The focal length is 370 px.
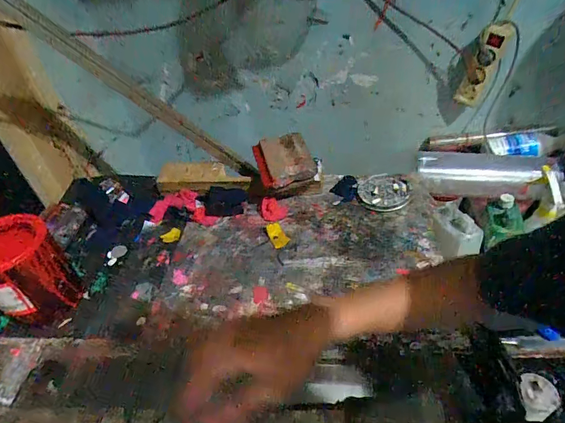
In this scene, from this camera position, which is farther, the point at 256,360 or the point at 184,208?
the point at 184,208

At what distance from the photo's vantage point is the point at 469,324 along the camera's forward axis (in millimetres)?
368

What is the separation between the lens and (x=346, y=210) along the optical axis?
2.254 ft

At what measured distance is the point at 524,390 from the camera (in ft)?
2.671

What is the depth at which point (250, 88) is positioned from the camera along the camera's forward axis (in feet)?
2.927

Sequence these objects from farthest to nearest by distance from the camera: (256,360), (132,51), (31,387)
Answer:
(132,51) > (31,387) > (256,360)

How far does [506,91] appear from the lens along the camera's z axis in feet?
3.025

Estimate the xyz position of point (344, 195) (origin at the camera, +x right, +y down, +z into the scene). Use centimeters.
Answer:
(12.1, -3.0, 72.0)

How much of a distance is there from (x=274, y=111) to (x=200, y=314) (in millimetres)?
635

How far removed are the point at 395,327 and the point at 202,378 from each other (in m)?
0.230

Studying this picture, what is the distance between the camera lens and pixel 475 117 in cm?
96.0

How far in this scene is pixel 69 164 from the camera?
81.7 cm

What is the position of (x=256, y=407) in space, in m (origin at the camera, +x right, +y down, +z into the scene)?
(-0.028, 0.209, 0.394)

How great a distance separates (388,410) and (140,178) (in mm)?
629

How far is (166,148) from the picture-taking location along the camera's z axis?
1.049m

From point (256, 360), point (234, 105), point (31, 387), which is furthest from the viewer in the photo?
point (234, 105)

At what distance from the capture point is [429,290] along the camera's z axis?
14.91 inches

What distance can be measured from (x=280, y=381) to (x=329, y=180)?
0.437 meters

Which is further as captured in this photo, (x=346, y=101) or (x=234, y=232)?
(x=346, y=101)

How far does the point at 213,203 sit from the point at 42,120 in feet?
1.293

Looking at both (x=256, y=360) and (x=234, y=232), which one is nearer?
(x=256, y=360)

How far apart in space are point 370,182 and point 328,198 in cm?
8.9

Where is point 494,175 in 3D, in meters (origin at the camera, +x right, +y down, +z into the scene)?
(0.472, -0.081, 0.824)
